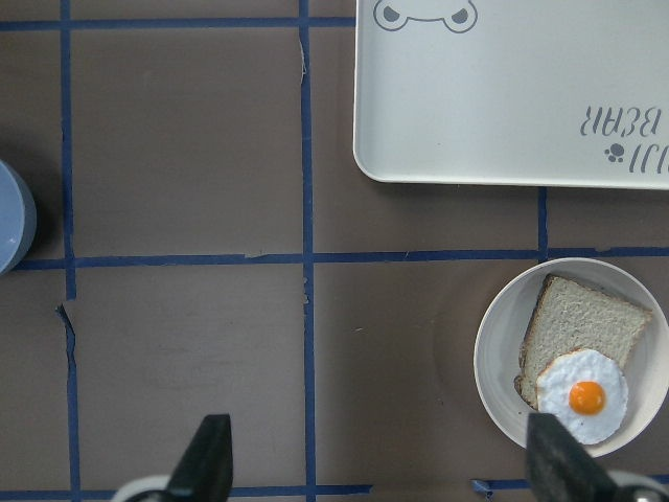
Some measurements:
> Could you estimate how far the bread is from the fingertips of the gripper? Reply in plain English.
Distance from the claw tips to the bread is estimated at 38.6 centimetres.
> gripper pushed 25 centimetres where it points... still short of the plate at <507, 316>?
yes
> What is the lateral distance, with direction, from the gripper tips to the plate at <507, 316>? Reply in plain English.
For the fingers to line up with the plate at <507, 316>, the hand should shift 16.0 centimetres to the right.
